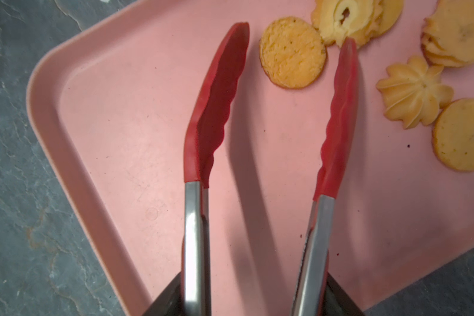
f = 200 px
1. In a straight line, how far is the cookies @ (293, 52) from the fingertips?
Approximately 12.7 cm.
